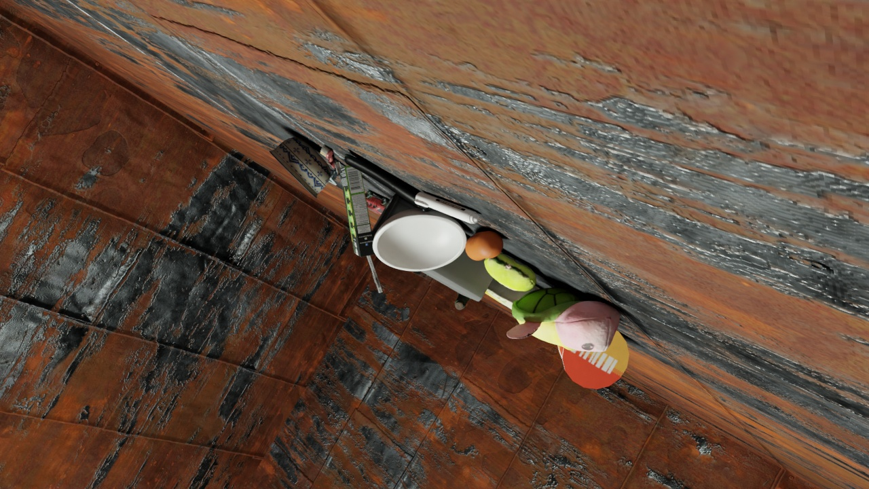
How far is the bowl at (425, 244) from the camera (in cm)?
100.3
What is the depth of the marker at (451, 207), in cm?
84.5
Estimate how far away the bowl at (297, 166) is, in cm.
111.3
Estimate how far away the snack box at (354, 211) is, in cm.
103.6
